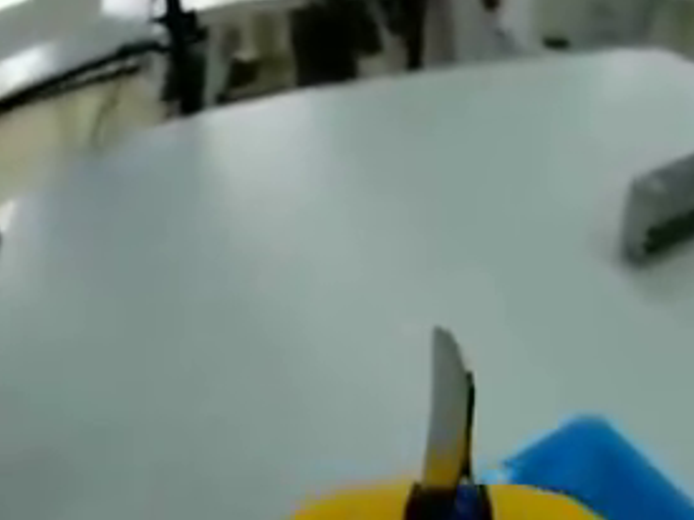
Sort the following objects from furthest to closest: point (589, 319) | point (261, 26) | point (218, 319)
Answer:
point (261, 26) → point (218, 319) → point (589, 319)

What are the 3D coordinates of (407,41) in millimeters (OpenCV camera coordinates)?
(244, -951, 2193)

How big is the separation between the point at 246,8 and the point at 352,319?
1782mm

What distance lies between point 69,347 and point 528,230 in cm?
36.4

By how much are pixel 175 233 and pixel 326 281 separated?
0.523 feet

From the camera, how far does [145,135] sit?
666 millimetres

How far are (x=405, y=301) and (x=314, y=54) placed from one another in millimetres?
2196

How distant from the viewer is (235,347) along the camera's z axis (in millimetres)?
338

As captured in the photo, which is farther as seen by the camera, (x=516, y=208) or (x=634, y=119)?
(x=634, y=119)

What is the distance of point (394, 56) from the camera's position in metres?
2.26

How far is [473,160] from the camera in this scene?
0.52 metres

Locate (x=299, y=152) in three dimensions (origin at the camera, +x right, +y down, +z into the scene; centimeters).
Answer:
(-5.3, -11.4, 57.0)

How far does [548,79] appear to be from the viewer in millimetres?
741

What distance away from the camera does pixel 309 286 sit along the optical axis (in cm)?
38.2

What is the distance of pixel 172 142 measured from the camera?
2.071ft

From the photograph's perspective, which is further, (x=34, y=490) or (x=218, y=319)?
(x=218, y=319)

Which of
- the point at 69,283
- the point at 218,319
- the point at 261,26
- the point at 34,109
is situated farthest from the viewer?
the point at 34,109

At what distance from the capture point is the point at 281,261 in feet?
1.34

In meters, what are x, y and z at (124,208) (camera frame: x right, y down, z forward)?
(-0.225, -0.047, 0.506)

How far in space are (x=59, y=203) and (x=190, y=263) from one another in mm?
234

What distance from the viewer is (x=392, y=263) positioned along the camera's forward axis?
0.40m

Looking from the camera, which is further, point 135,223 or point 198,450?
point 135,223

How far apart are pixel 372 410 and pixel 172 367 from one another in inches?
5.17
